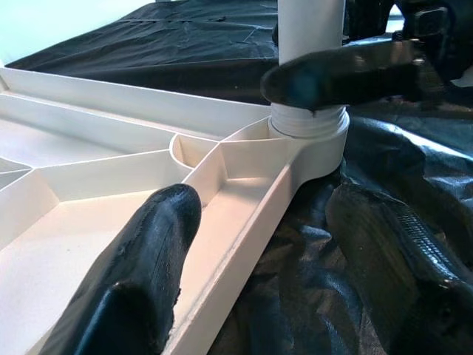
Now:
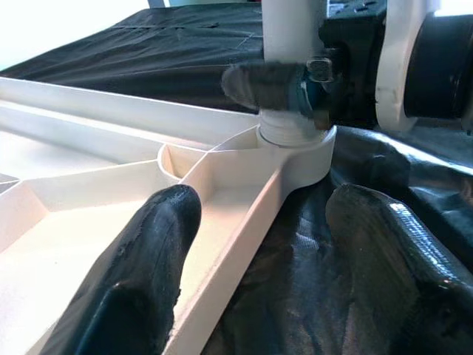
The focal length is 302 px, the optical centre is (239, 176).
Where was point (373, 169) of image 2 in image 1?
[387, 160]
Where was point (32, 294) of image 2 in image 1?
[45, 281]
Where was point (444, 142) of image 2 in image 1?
[460, 133]
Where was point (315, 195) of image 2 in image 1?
[328, 186]
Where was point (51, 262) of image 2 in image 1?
[63, 250]
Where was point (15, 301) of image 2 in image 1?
[28, 287]
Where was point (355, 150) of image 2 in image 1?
[369, 141]
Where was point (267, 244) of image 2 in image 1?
[280, 234]
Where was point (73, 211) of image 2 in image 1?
[84, 200]
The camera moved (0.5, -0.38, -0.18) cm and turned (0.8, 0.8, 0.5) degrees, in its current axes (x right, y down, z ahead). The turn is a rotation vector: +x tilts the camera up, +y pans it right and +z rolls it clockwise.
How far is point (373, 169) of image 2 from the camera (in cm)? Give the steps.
In image 1: (387, 160)
Lens distortion: small
Without the rotation = (387, 160) rotated by (-0.8, -0.8, -0.5) degrees = (382, 163)
Shift in x = 382 - 373 = 9 px, too small to triangulate
Depth by eye ≈ 21.0 cm
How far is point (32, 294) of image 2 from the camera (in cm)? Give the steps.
In image 1: (45, 281)
Lens distortion: small
Without the rotation = (45, 281) rotated by (-0.8, -0.8, -0.5) degrees = (39, 288)
Shift in x = 39 - 32 = 7 px, too small to triangulate
Depth by eye ≈ 17.3 cm
